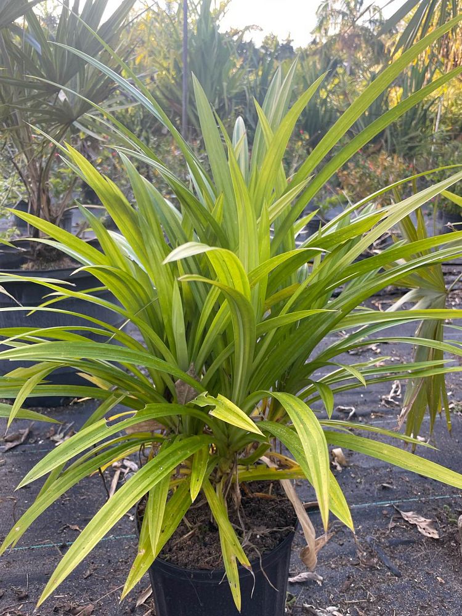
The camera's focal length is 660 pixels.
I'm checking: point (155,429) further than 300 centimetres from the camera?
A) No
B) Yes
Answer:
A
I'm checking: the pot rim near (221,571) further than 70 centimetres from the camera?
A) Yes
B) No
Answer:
A
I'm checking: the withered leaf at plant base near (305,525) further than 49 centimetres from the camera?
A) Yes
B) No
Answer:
A
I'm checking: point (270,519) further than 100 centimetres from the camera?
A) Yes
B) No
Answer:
A
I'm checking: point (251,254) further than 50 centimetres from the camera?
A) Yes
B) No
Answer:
A
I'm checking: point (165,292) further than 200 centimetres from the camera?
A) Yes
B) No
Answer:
B
